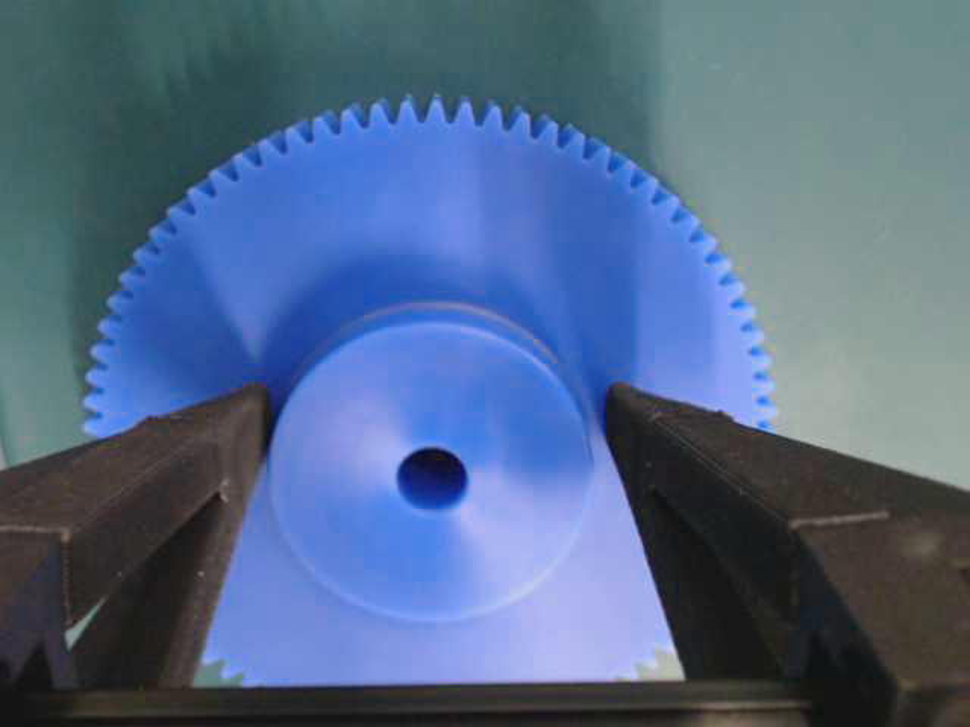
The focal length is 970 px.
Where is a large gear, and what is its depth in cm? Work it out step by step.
Location: (456, 258)
Edges: (87, 395), (772, 387)
Apparent size = √((772 - 87)² + (395 - 387)²) = 685 px
Real size ≈ 12.4 cm
Distance from the camera = focal length × real size / apparent size = 970 × 12.4 / 685 = 17.6 cm
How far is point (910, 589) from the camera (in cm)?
8.9
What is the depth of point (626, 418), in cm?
15.3
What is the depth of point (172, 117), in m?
0.170
